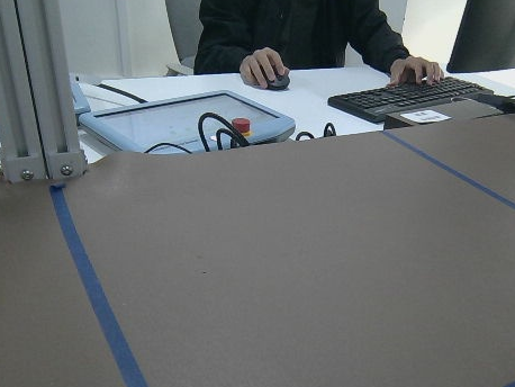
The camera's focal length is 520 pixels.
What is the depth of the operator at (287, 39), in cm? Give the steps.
Physical size ≈ 49.6 cm
Opposite edges: (199, 39), (401, 39)
Size in the image = 401 − 199 = 202 px
Distance from the camera = focal length × physical size / size in the image = 520 × 49.6 / 202 = 127.7 cm
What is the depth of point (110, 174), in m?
0.497
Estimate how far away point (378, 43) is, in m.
1.304
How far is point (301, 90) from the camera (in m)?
1.115
